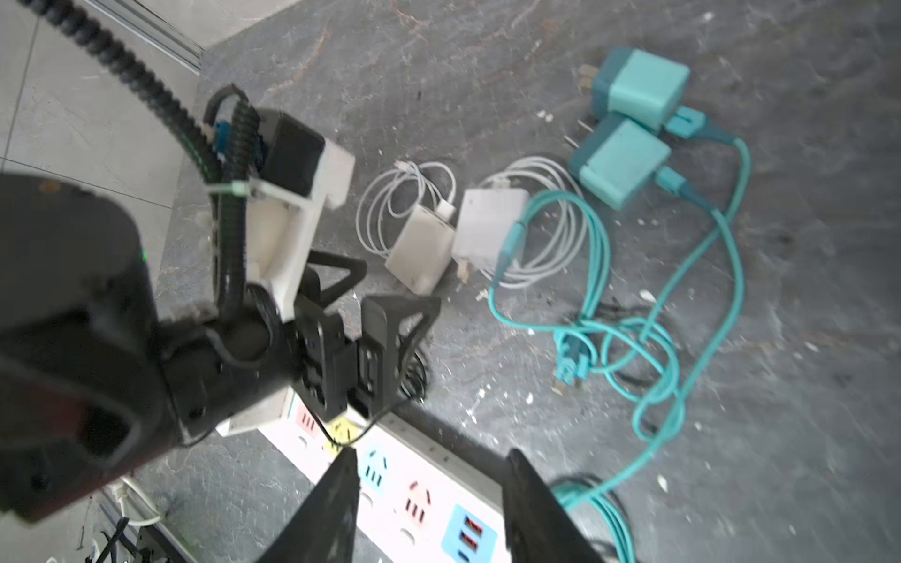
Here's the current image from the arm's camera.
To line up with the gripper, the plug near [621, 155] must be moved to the left in this image.
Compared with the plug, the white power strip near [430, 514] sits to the left in the photo.
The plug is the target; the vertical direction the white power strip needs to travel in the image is up.
